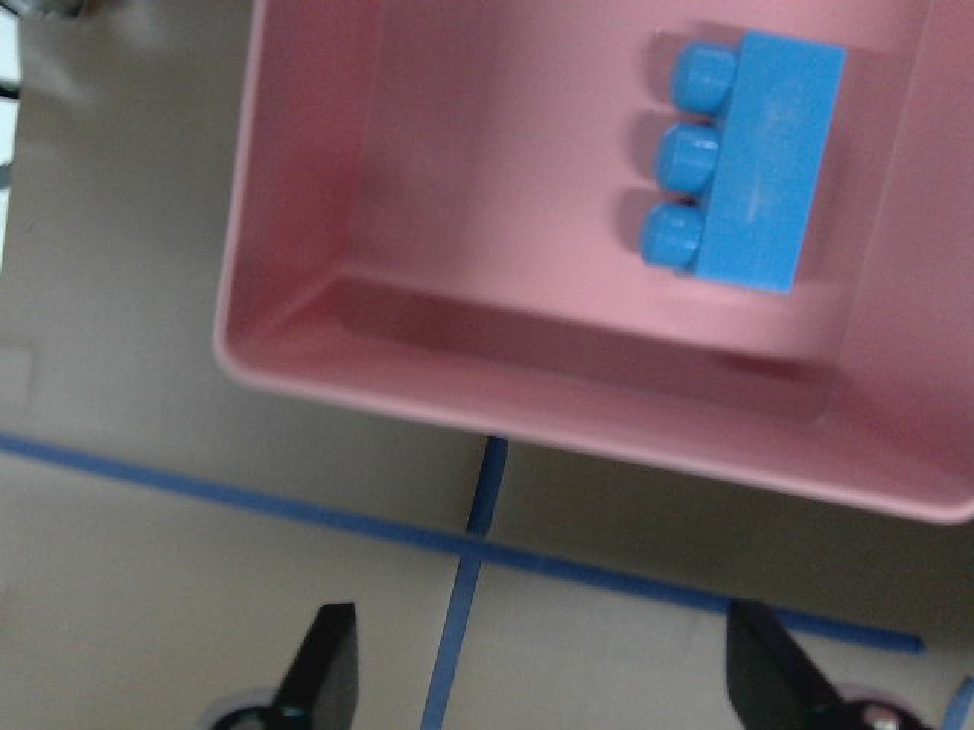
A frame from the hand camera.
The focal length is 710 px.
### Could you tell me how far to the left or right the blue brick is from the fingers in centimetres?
right by 8.4 cm

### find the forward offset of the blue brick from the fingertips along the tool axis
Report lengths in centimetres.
12.0 cm

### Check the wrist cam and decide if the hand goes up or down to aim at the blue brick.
up

